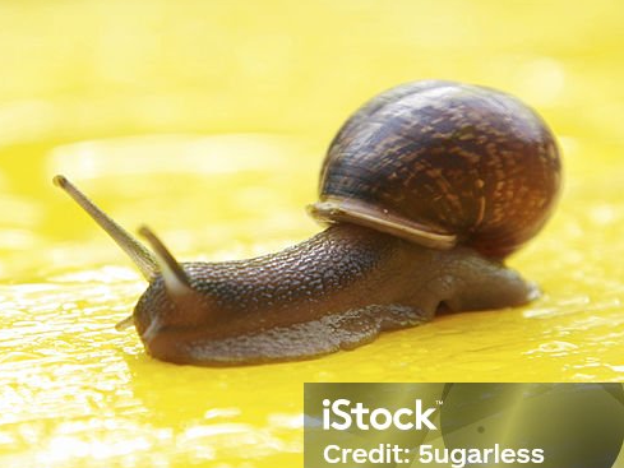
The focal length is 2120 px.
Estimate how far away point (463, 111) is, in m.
0.188
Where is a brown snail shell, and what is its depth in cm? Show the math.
Position in the image: (444, 168)
Opposite edges: (324, 163), (559, 174)
Size in the image = sqrt((559 - 324)**2 + (174 - 163)**2) = 235 px
True size ~ 2.1 cm
Distance = focal length * true size / size in the image = 2120 * 2.1 / 235 = 18.9 cm
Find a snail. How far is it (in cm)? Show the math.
Position in the image: (375, 234)
Opposite edges: (143, 339), (555, 147)
Size in the image = sqrt((555 - 143)**2 + (339 - 147)**2) = 455 px
True size ~ 4.0 cm
Distance = focal length * true size / size in the image = 2120 * 4.0 / 455 = 18.6 cm
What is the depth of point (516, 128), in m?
0.189
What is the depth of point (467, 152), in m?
0.187
